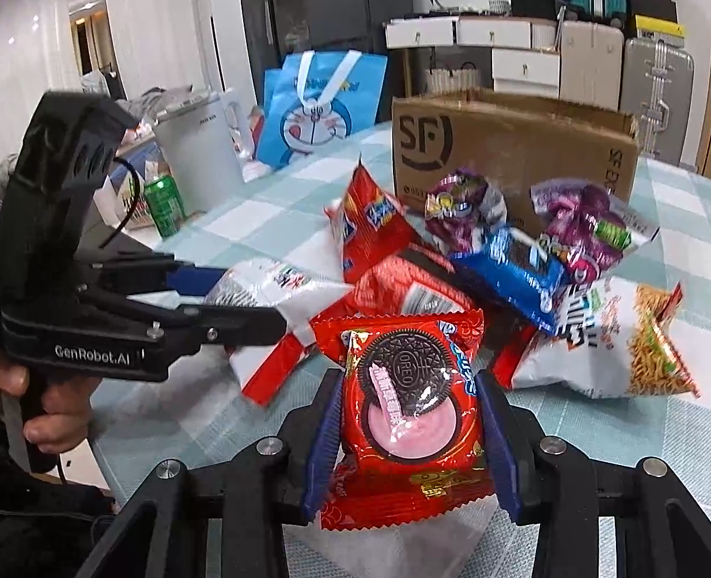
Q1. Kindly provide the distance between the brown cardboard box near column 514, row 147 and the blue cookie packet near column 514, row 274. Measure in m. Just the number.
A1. 0.118

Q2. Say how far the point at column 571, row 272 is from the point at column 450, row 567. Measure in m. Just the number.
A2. 0.186

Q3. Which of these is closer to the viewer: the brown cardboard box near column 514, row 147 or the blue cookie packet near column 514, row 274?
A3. blue cookie packet

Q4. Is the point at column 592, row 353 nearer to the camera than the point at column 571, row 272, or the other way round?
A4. point at column 592, row 353

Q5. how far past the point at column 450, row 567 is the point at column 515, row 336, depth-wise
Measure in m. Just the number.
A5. 0.072

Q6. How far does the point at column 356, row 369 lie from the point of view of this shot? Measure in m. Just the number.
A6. 0.111

